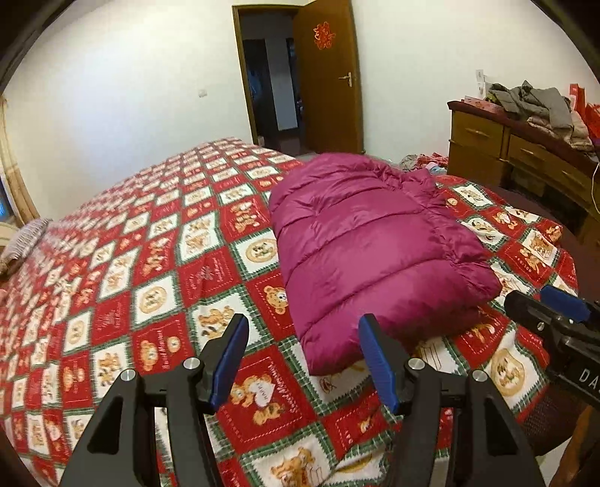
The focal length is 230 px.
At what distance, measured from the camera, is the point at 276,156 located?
0.755 meters

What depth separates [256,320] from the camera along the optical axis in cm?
25.9

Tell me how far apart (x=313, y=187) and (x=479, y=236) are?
0.279 meters

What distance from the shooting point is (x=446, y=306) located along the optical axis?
6.15 inches

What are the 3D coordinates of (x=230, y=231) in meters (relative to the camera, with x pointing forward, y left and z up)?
(0.401, 0.130, 0.047)

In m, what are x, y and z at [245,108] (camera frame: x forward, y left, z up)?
(2.053, 0.610, 1.614)

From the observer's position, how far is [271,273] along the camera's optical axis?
31.1 cm

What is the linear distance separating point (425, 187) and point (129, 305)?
475 mm

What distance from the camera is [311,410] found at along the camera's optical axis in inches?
7.67

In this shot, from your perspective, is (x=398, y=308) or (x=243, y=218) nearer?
(x=398, y=308)

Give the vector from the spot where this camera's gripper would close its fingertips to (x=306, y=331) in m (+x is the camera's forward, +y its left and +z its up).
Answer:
(0.067, -0.003, -0.030)

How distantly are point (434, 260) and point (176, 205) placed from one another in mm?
605

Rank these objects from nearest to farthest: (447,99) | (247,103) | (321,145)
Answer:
(447,99)
(247,103)
(321,145)

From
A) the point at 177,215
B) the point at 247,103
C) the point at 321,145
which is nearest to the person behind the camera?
the point at 177,215

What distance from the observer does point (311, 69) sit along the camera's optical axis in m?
1.984

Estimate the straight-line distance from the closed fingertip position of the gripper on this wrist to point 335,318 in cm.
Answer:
5.5

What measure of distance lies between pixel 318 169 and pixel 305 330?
9.22 inches

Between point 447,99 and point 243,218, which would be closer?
point 243,218

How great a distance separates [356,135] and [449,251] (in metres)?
2.317

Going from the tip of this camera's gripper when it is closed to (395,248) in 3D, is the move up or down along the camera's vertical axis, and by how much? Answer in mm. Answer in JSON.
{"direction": "up", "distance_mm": 43}

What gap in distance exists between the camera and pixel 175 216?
1.644 feet

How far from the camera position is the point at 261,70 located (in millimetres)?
3002

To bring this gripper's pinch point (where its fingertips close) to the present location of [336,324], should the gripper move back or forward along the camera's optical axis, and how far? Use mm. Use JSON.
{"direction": "forward", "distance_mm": 43}

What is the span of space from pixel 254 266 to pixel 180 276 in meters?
0.124

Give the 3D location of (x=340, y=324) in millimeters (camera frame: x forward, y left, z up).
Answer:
(172, -29, -52)

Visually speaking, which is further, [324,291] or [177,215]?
[177,215]

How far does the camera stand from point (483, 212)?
339 mm
